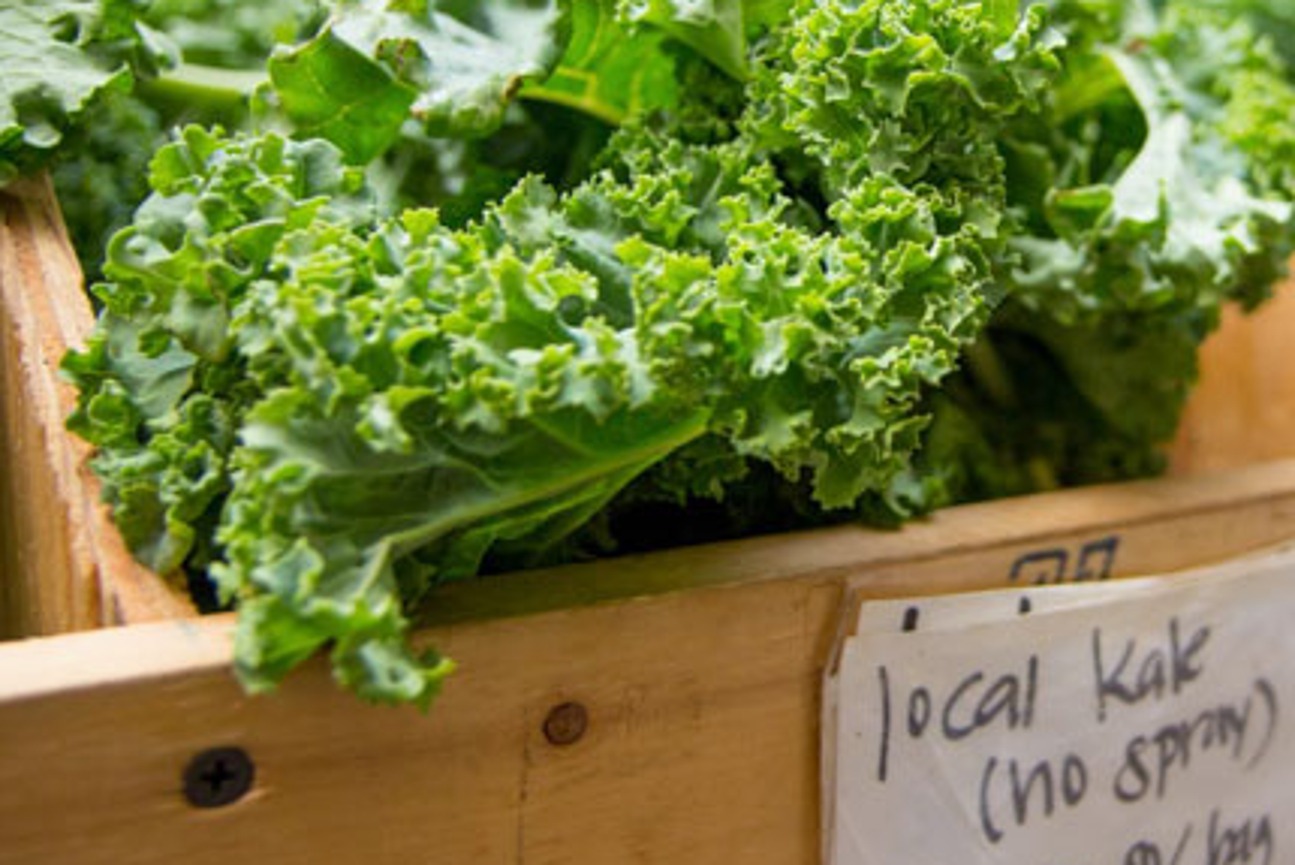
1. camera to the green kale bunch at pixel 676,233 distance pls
0.623m
